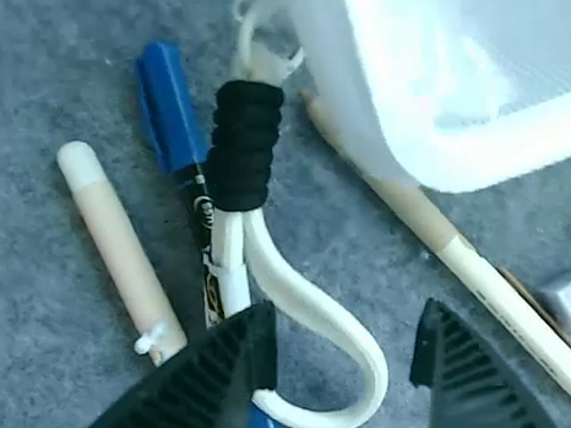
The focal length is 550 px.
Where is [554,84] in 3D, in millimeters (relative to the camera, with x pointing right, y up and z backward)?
(91, 44, -183)

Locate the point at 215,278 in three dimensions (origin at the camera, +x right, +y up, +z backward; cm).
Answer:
(-2.1, -1.9, -16.3)

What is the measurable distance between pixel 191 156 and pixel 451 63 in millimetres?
92

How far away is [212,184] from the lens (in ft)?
0.482

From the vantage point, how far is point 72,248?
7.11 inches

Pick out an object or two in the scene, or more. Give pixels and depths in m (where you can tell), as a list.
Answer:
- zip cord [374, 355]
- pens [113, 239]: 0.173 m
- blue pen [164, 103]: 0.174 m

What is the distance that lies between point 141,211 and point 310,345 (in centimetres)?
7.0

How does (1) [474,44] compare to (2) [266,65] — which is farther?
(1) [474,44]

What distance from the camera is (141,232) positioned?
0.595 feet

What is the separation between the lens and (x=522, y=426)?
0.282 ft

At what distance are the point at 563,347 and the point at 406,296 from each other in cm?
5.2

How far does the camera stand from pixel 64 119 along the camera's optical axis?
0.183m

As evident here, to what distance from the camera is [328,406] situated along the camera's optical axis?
0.590ft

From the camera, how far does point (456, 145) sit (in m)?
0.121

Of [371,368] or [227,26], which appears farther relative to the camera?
[227,26]

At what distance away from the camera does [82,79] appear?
0.183 meters

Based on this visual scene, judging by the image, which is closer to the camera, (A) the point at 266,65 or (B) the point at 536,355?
(A) the point at 266,65

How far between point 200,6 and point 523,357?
159mm
